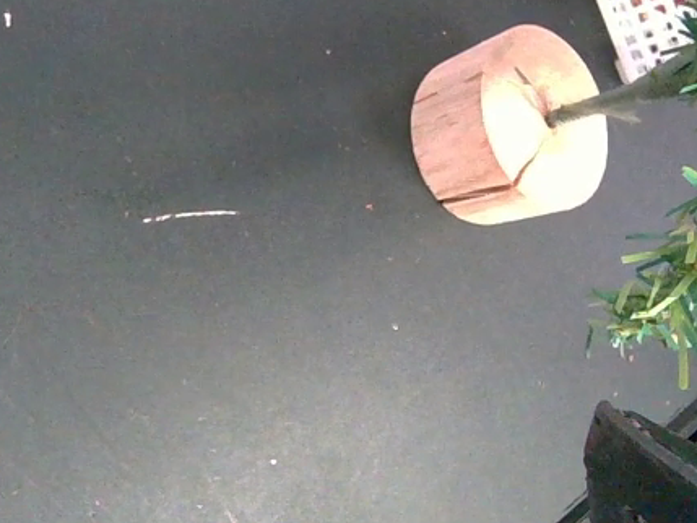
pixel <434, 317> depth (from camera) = 33 centimeters
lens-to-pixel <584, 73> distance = 34 centimeters
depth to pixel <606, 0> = 45 centimeters
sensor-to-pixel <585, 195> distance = 33 centimeters
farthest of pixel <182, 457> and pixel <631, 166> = pixel <631, 166>
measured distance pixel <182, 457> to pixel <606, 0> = 41 centimeters
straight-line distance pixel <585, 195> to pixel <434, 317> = 10 centimeters
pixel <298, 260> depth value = 29 centimeters
